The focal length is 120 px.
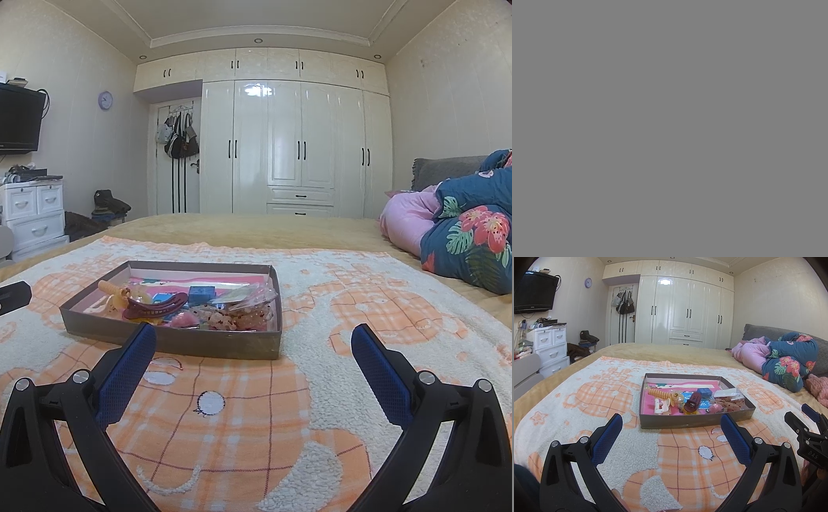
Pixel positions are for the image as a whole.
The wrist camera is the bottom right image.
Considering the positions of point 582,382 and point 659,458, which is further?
point 582,382

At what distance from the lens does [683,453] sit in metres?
0.183

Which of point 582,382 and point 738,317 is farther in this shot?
point 738,317

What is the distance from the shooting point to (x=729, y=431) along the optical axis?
0.287 ft

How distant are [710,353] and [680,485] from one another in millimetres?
1333

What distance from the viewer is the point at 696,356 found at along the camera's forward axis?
102.5 cm

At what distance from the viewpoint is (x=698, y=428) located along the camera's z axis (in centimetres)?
25.1

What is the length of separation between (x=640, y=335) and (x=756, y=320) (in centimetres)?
254.2

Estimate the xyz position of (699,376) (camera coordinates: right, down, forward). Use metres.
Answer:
(0.108, -0.020, 0.455)

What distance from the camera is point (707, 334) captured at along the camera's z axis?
2.662m

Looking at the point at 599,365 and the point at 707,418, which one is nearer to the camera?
the point at 707,418

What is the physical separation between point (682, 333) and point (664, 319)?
50.9cm

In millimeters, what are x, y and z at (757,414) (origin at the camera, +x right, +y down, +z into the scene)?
(263, 100, 291)

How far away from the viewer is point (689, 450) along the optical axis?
19.0 centimetres

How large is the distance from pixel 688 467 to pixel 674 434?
81mm

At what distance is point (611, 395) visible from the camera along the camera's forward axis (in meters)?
0.325

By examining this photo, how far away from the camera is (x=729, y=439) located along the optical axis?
85mm
